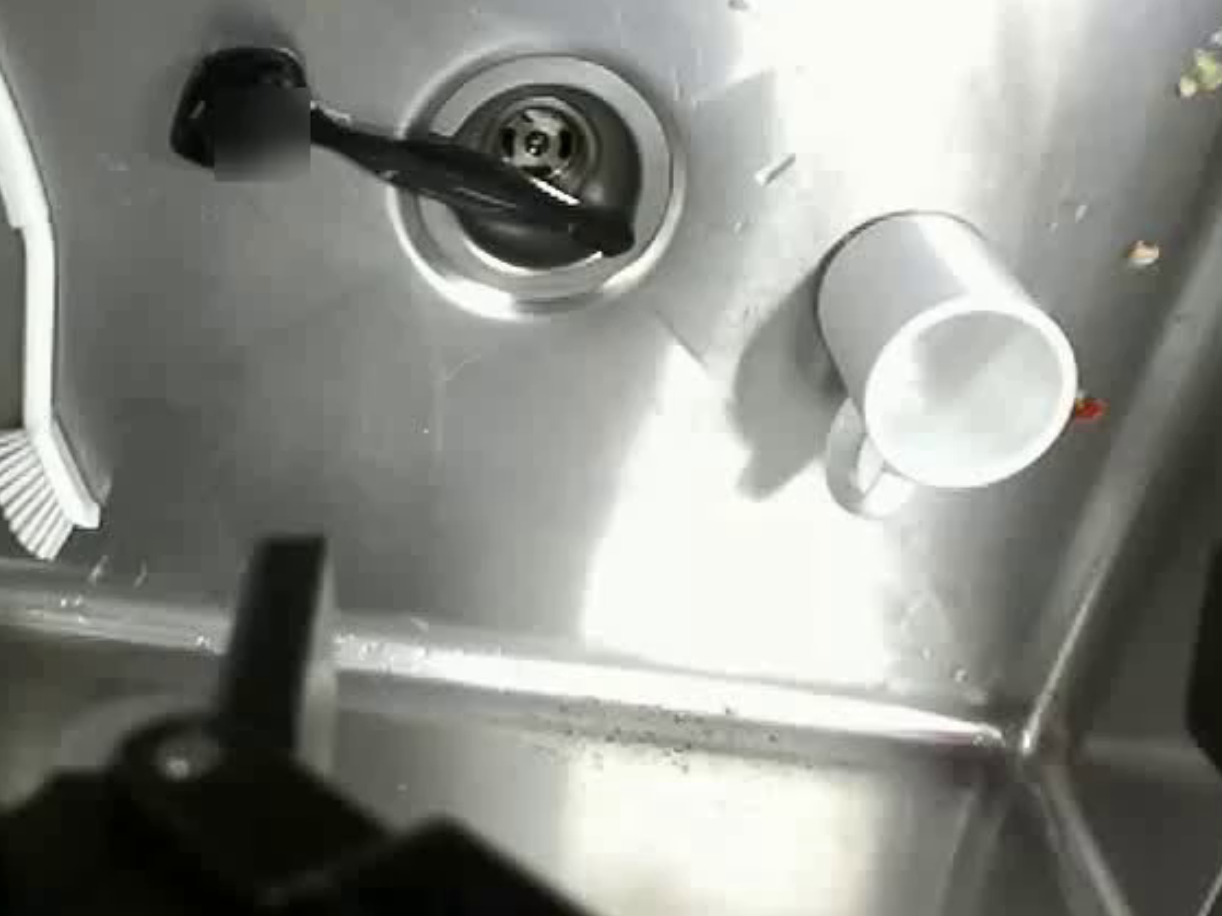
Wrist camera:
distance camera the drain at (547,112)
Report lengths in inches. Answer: 27.1 in
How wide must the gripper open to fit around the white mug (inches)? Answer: 3.7 in
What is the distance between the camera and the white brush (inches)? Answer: 30.1 in
